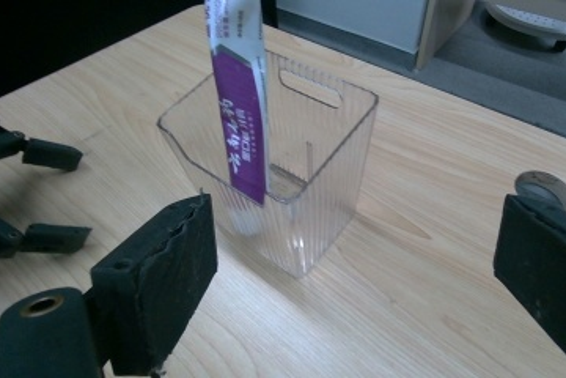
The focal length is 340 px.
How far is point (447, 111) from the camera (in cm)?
37.3
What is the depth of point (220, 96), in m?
0.23
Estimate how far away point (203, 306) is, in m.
0.24
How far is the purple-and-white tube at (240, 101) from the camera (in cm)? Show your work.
Real size ≈ 3.1 cm
Edges: (219, 104), (266, 99)
Size in the image = sqrt((266 - 219)^2 + (104 - 99)^2) = 47 px
Distance = focal length * real size / size in the image = 340 * 3.1 / 47 = 22.4 cm
